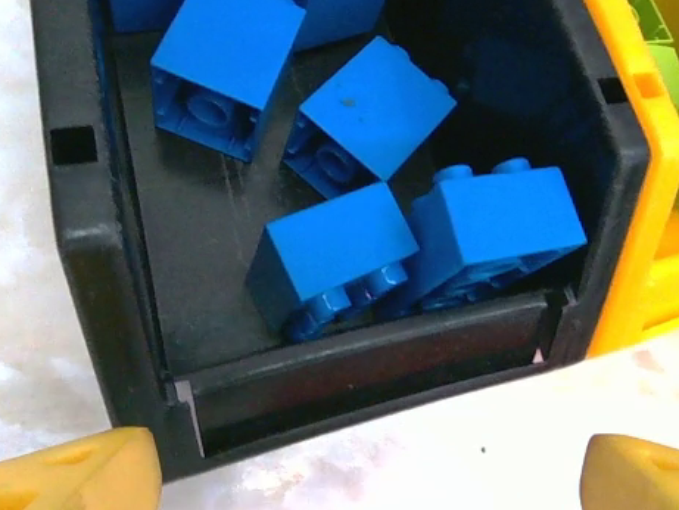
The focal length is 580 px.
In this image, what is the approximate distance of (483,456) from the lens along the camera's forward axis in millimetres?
177

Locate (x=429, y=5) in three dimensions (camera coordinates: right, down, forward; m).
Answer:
(0.029, -0.080, 0.184)

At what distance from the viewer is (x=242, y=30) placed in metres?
0.16

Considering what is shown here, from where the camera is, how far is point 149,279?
0.16 m

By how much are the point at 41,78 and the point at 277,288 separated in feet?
0.22

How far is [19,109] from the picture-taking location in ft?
0.58

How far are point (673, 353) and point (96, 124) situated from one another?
0.670 ft

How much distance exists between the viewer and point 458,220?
0.12m

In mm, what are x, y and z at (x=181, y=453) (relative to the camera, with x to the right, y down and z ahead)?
(-33, 41, 123)

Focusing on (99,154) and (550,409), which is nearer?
(99,154)

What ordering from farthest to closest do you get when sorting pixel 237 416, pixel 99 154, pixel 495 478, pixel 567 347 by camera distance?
pixel 495 478 → pixel 567 347 → pixel 237 416 → pixel 99 154

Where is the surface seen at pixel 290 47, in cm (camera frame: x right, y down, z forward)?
(-1.4, -5.8, 16.3)

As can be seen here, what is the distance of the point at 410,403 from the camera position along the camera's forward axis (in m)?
0.15

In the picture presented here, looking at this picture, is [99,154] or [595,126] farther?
[595,126]

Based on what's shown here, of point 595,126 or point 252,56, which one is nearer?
point 595,126

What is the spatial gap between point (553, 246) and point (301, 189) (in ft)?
0.28

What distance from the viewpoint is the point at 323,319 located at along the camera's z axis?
0.14 meters

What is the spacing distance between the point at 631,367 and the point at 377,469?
0.326ft

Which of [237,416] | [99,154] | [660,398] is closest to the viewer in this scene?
[99,154]

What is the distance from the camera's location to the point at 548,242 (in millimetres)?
127

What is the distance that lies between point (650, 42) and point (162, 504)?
22.9 centimetres

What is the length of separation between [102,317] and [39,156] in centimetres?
9.8

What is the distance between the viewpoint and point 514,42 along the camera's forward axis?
0.15 meters
